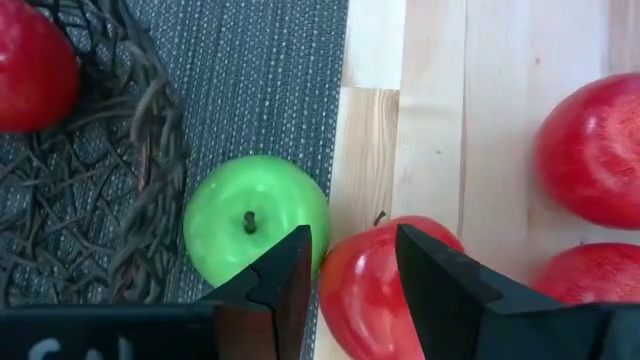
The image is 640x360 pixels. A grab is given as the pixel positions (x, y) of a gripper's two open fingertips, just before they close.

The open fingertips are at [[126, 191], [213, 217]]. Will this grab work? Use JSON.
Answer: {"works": true}

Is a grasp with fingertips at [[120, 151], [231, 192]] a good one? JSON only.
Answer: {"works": true}

